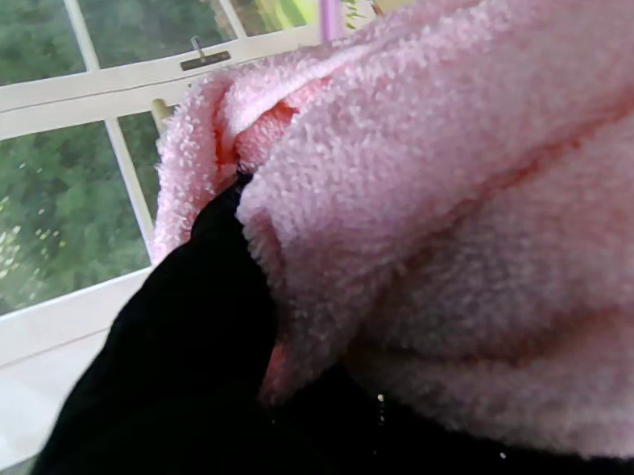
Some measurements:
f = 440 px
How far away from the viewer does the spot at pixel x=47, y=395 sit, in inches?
about 16.7 in

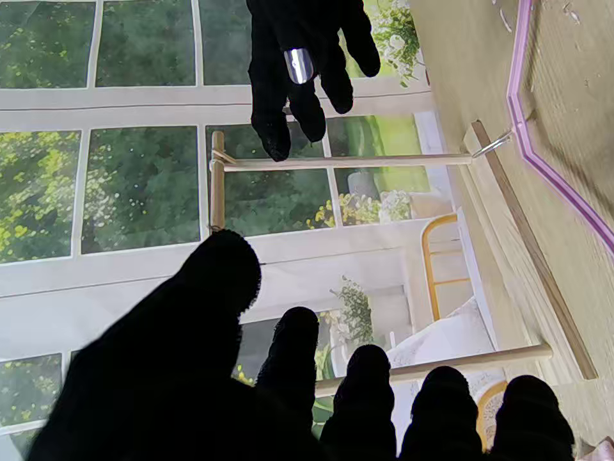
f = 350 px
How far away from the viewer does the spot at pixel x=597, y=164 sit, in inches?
about 10.1 in

